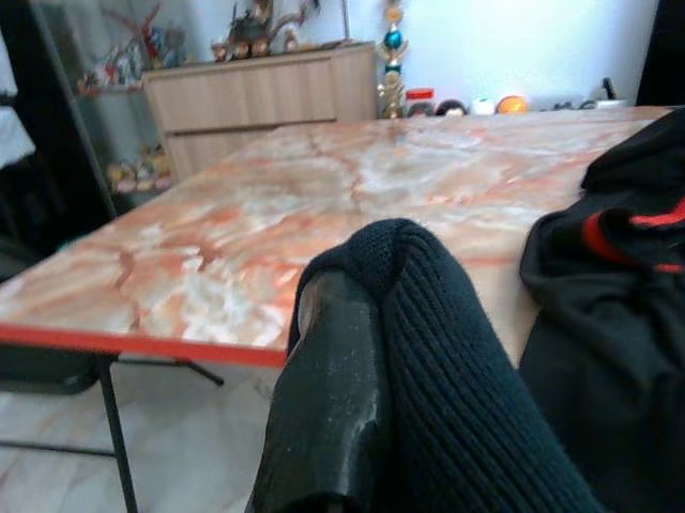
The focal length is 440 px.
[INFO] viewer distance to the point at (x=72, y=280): 44.7 centimetres
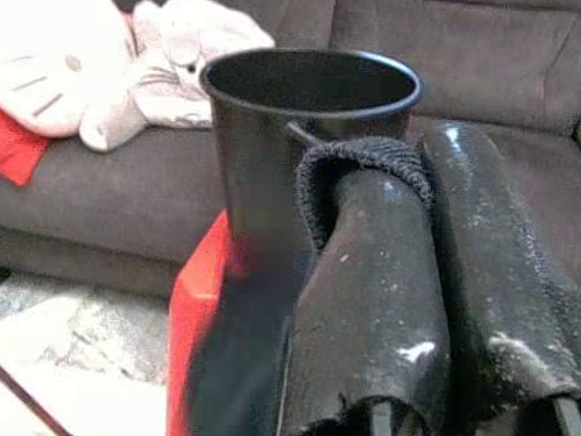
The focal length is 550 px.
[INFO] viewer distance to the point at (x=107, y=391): 121.3 centimetres
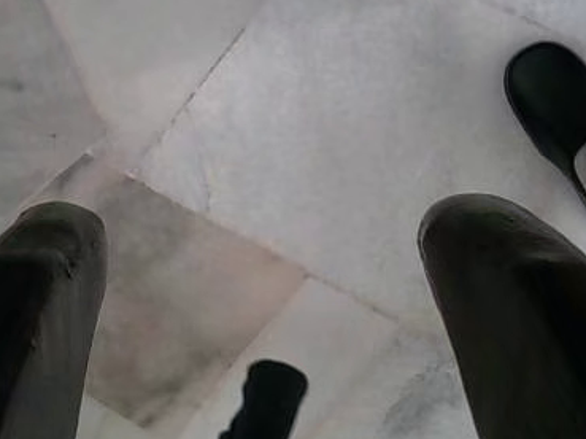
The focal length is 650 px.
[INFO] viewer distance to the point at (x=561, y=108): 59.8 centimetres
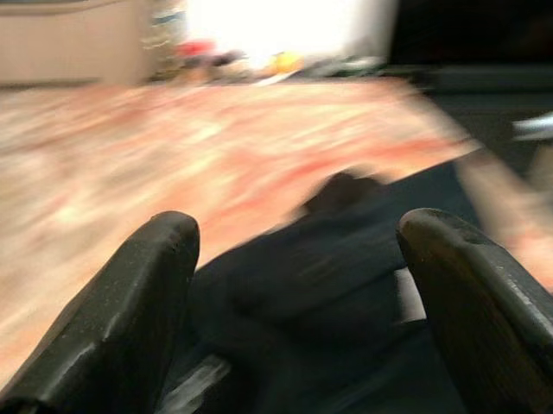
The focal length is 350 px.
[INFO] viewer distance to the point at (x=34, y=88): 89.5 centimetres
